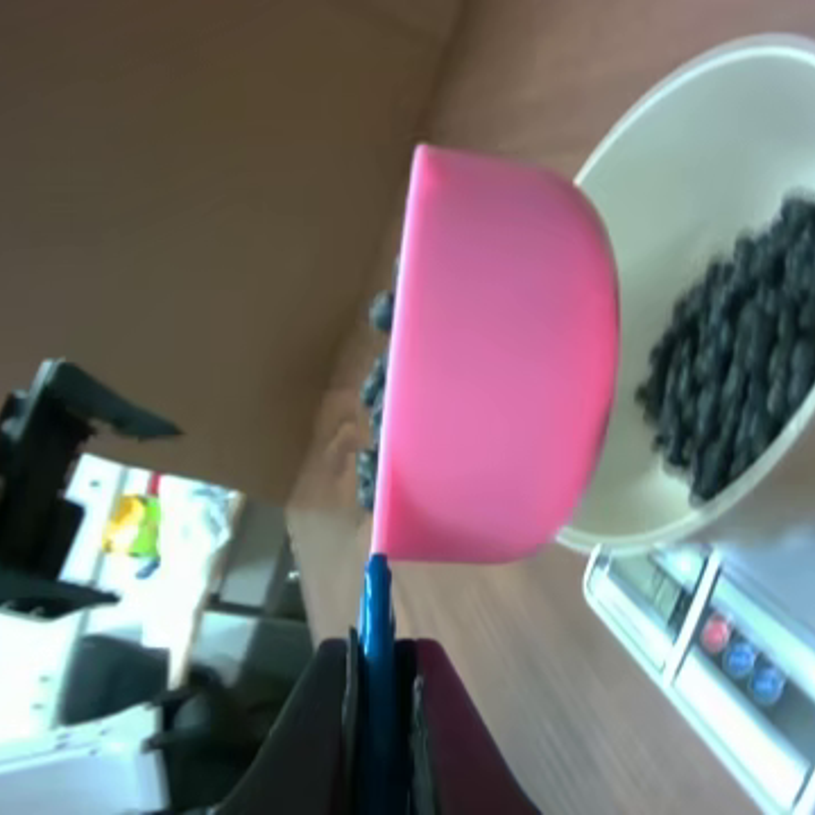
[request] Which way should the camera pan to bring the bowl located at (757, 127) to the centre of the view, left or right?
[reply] right
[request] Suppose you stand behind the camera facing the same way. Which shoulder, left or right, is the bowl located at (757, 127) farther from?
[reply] left
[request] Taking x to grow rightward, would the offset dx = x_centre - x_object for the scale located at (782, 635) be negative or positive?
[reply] negative
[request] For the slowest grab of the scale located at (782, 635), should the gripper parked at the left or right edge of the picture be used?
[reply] left
